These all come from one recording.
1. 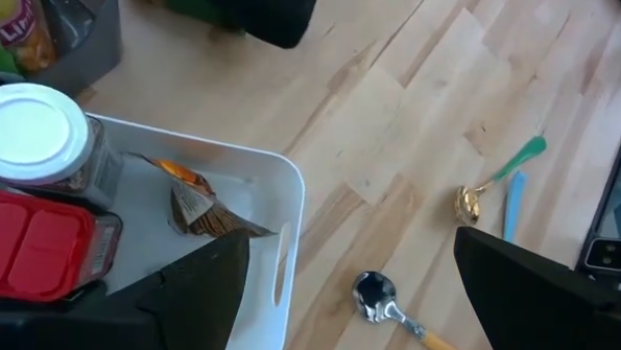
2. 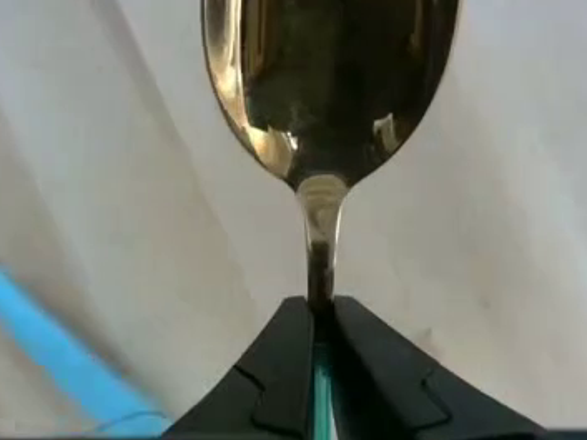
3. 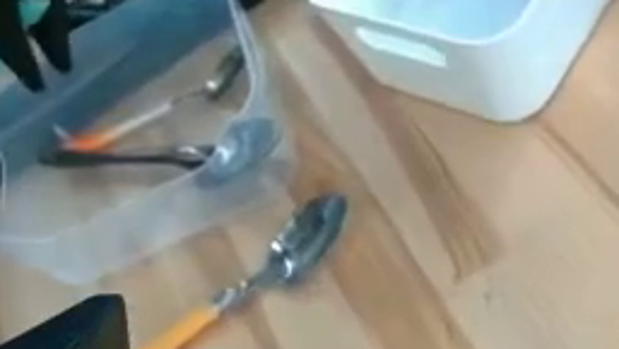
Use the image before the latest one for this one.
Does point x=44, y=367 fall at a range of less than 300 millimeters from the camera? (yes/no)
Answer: Yes
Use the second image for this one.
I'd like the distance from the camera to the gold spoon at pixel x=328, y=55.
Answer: 93 millimeters
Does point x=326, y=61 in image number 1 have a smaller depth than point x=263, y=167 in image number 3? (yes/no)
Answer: Yes
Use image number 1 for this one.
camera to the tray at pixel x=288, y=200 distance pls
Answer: 239 millimeters
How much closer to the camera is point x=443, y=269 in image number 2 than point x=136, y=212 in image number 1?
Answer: 110 millimeters
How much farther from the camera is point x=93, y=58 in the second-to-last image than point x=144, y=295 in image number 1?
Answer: 85 millimeters
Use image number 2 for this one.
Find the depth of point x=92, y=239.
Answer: 153 millimeters
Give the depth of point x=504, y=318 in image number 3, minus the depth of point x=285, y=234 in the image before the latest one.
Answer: 226 millimeters
